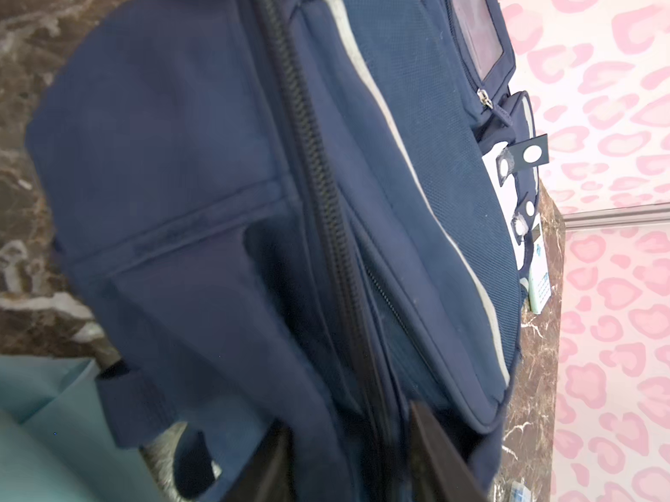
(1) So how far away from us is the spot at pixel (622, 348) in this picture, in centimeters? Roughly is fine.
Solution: Depth: 60 cm.
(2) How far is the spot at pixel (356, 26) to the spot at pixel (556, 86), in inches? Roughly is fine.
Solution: The distance is about 20 in.
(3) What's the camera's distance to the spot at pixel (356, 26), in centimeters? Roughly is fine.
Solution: The spot at pixel (356, 26) sits about 12 cm away.
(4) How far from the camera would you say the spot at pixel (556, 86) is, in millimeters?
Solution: Looks like 445 mm.
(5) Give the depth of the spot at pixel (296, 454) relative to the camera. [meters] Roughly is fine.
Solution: Roughly 0.08 m.
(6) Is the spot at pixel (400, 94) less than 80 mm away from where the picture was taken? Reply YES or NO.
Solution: NO
